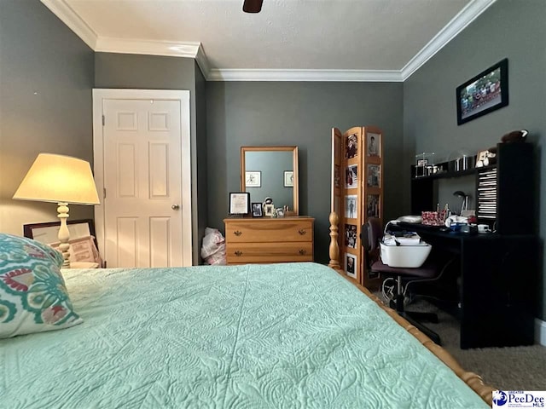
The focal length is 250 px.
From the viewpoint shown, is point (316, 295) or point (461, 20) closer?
point (316, 295)

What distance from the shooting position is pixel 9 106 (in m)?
1.72

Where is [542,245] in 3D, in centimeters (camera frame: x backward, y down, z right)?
(-178, 29, 190)

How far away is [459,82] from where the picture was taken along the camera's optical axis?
8.08ft

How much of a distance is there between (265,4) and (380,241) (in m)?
2.23

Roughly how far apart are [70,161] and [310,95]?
272 cm

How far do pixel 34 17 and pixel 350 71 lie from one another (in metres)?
3.13

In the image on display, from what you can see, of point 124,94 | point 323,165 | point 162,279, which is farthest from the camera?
point 323,165

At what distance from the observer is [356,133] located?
285cm

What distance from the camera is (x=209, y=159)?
10.8 feet

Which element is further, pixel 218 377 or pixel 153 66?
pixel 153 66

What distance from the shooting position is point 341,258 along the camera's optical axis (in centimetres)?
309

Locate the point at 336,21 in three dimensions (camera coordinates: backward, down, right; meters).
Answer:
(-2.36, -1.71, 0.59)

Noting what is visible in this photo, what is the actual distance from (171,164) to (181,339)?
7.81 ft

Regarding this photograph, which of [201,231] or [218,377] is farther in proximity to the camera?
[201,231]

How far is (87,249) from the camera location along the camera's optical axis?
7.97 feet

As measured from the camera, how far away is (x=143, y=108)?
270 centimetres

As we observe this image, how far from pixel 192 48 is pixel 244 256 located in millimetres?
2313

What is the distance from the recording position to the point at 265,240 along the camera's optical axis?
2.83 m

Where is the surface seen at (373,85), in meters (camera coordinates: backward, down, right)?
(-3.37, -1.59, 1.34)

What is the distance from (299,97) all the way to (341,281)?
2.79 meters

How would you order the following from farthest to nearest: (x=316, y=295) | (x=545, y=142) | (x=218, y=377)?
1. (x=545, y=142)
2. (x=316, y=295)
3. (x=218, y=377)

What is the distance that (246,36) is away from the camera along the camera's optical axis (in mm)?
2559
